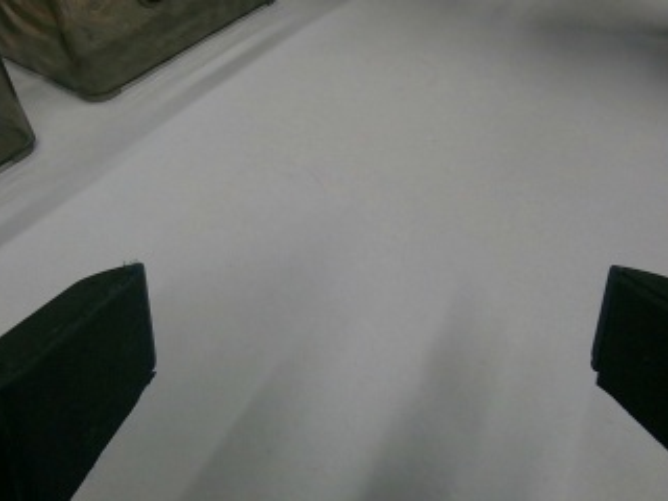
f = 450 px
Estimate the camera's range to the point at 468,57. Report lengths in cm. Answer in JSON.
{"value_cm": 27.4}

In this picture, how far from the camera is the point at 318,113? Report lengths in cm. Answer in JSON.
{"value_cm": 22.1}

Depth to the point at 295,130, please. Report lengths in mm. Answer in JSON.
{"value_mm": 211}

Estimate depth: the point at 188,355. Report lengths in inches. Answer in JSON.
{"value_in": 5.4}

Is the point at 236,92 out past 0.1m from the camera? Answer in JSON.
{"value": true}

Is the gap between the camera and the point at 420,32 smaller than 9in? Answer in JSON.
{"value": false}

